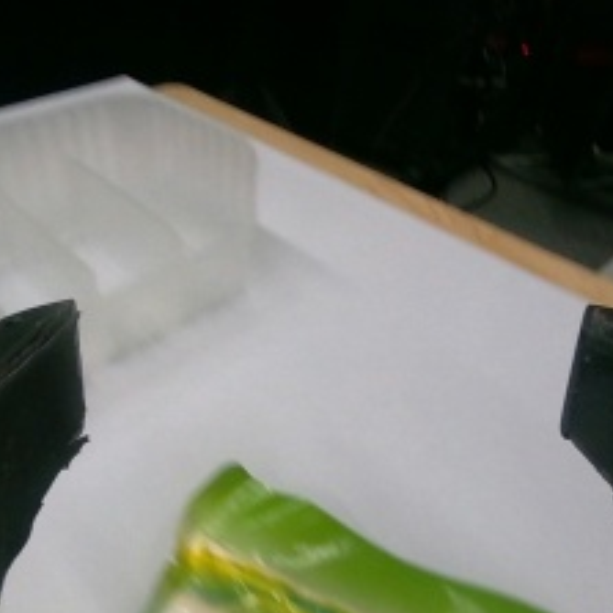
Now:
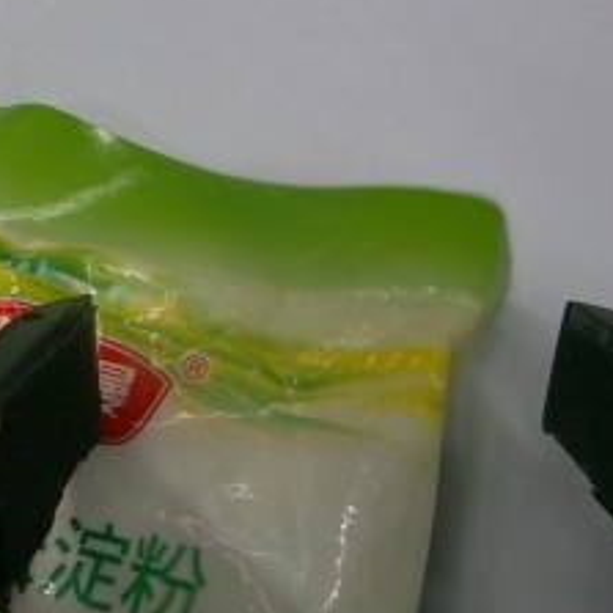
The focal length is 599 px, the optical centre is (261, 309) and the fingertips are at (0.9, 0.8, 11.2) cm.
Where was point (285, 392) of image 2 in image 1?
out of view
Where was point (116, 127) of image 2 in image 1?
[336, 513]
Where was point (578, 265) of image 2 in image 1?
out of view
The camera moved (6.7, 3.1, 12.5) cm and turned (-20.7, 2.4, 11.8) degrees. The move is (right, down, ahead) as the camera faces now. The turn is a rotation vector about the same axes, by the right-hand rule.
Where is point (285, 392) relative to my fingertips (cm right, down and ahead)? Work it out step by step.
In image 1: out of view, so can't triangulate
Depth: about 10.0 cm
Right of the camera = (x - centre x) * depth / focal length = (285 - 261) * 10.0 / 599 = 0.4 cm
Down from the camera = (y - centre y) * depth / focal length = (392 - 309) * 10.0 / 599 = 1.4 cm
From the fingertips = (right, down, depth) - fingertips = (0.4, 1.4, 10.0) - (0.9, 0.8, 11.2) = (-0.5, 0.6, -1.2) cm
Would the fingertips close on that exact spot? yes
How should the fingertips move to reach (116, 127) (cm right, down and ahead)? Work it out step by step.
In image 1: (336, 513)
Lens distortion: small
With the camera's turn undone = (336, 513) rotated by (20.7, -2.4, -11.8) degrees = (324, 274)
Disparity in x = 324 - 116 = 208 px
Pixels from centre = 324 - 261 = 63 px
Depth = (focal length * move right - pixels from centre * move ahead) / disparity = (599 * 6.7 - 63 * 12.5) / 208 = (4013.3 - 787.5) / 208 = 3225.8 / 208 = 15.5 cm
Right of the camera = (x - centre x) * depth / focal length = (116 - 261) * 15.5 / 599 = -3.8 cm
Down from the camera = (y - centre y) * depth / focal length = (127 - 309) * 15.5 / 599 = -4.7 cm
From the fingertips = (right, down, depth) - fingertips = (-3.8, -4.7, 15.5) - (0.9, 0.8, 11.2) = (-4.7, -5.5, 4.3) cm
Would the fingertips close on that exact spot? no
